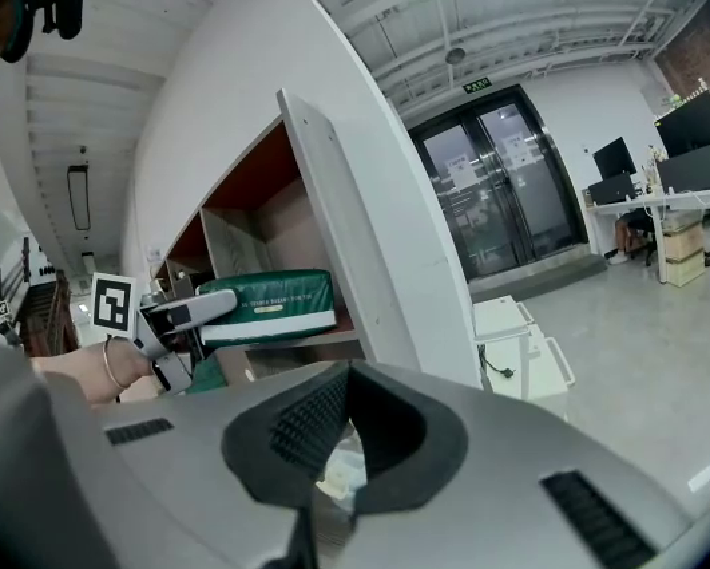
What distance is pixel (457, 355) from the camera at? Round it. 29 cm
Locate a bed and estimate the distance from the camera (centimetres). bed not found
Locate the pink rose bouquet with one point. not found
Where in the image do you see the pack, and how far from the camera (in centimetres)? (269, 303), 21 cm
